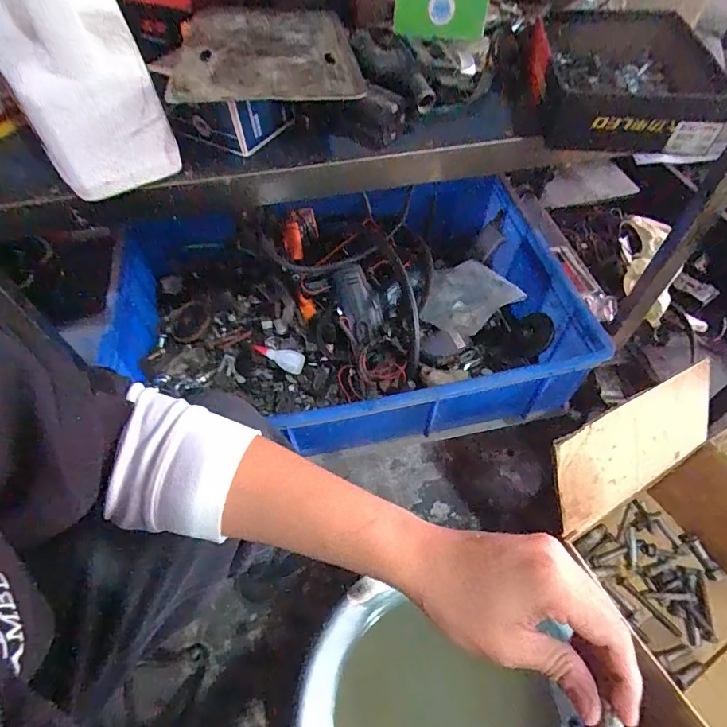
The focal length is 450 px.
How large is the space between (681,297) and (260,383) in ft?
3.13

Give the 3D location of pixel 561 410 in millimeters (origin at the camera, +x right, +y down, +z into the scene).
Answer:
(334, 79, 761)

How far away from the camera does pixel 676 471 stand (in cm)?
77.4

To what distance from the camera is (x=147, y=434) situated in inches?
11.92

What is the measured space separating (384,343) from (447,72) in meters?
0.35

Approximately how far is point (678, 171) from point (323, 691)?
3.333 ft

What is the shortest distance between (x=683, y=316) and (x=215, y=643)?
3.522 feet

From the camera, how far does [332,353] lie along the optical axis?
2.397ft

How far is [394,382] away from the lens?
675 millimetres

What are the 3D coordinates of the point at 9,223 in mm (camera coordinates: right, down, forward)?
(-343, -136, 437)

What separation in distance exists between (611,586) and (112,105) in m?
0.94

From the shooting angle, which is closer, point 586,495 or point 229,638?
point 586,495

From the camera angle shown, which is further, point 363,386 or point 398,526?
point 363,386

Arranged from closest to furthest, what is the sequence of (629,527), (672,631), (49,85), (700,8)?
1. (49,85)
2. (700,8)
3. (672,631)
4. (629,527)

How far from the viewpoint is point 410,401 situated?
1.961 ft

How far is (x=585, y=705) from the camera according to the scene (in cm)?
23.7

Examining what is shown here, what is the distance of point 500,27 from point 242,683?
3.253ft

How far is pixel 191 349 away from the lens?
2.538 feet

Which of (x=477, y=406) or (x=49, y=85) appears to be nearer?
(x=49, y=85)

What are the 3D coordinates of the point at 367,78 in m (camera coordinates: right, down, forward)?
(0.003, -0.263, 0.415)

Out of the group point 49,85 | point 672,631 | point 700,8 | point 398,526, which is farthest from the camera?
point 672,631

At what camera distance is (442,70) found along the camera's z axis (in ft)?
1.48

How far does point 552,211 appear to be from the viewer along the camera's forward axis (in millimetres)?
1138
